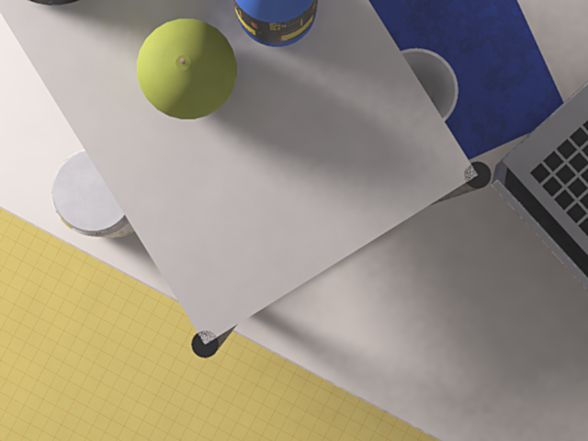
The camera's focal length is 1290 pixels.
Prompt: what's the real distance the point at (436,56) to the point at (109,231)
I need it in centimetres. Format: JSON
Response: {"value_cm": 37}

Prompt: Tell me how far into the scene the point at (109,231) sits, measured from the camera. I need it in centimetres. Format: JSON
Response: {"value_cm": 126}

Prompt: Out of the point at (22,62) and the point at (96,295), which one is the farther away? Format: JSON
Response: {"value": "point at (96,295)"}

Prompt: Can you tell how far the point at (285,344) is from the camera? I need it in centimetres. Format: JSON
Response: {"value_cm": 138}

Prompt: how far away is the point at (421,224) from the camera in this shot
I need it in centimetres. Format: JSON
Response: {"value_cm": 138}

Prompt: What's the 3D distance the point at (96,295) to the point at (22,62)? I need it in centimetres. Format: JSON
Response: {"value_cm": 83}

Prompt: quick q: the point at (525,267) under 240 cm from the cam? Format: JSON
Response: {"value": true}

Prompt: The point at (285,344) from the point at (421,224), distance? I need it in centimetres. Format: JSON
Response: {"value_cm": 19}

